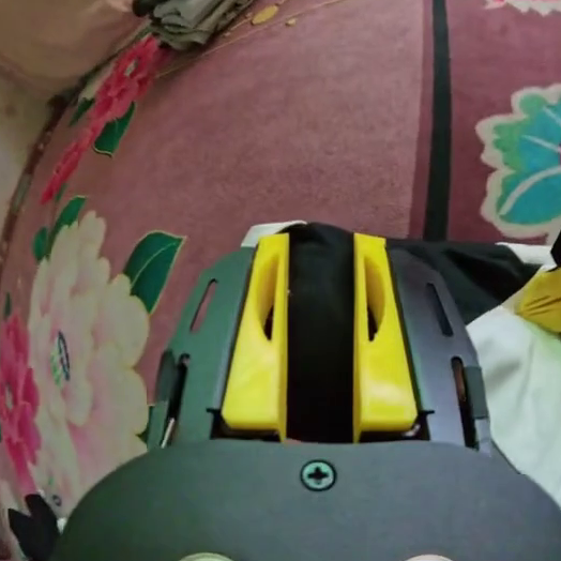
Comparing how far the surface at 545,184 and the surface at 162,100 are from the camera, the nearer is the surface at 545,184.
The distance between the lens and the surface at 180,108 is 0.411 m.
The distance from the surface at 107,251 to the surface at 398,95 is 0.432 m.
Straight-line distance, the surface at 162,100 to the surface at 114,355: 0.427 m.
